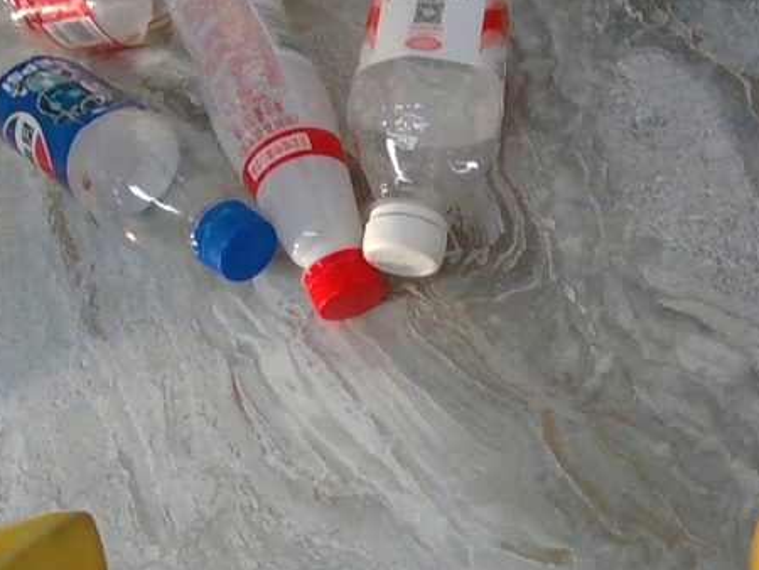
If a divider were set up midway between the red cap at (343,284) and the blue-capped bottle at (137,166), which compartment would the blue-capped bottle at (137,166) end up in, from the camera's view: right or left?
Left.
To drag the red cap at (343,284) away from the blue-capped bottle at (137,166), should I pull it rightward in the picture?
Yes.
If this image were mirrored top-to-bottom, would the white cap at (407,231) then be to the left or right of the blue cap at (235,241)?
Right.
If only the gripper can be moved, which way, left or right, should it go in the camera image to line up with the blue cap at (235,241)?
Left.
